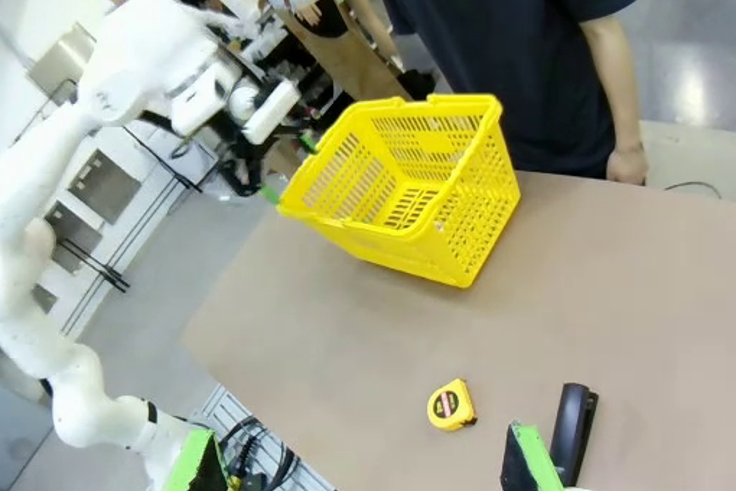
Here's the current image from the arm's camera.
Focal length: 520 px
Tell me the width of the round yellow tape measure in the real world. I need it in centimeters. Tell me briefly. 6.1cm
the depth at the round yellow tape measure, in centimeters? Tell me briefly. 66.2cm.
